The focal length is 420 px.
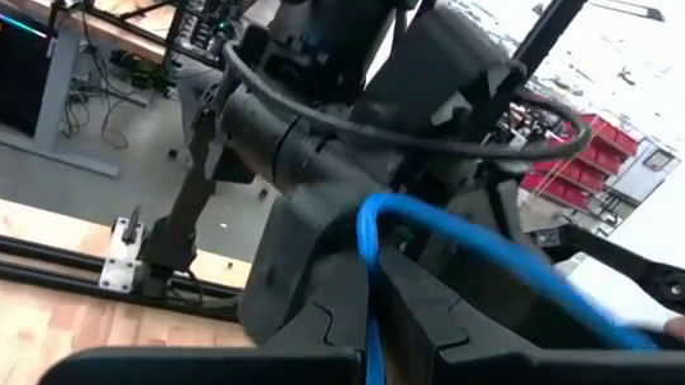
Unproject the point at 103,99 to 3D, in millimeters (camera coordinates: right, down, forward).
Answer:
(-1613, -630, 2717)

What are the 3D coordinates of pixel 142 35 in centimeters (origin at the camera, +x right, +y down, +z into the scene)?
(-90.0, -70.9, 182.2)

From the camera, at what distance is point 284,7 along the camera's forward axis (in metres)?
0.21

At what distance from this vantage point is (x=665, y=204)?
322.7 cm

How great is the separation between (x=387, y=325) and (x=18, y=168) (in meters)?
2.33

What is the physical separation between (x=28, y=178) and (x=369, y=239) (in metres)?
2.26

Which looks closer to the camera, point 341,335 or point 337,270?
point 341,335

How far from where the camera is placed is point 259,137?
0.21 meters

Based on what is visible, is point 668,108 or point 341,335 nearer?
point 341,335

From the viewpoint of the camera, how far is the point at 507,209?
7.56 inches

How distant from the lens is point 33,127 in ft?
6.68

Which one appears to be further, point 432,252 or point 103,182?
point 103,182

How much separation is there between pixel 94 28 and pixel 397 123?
6.462ft

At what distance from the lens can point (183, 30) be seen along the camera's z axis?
2018 millimetres

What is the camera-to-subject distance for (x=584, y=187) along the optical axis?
17.559ft

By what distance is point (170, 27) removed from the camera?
192.8cm

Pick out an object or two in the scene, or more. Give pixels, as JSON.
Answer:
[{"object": "cable", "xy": [467, 233]}]
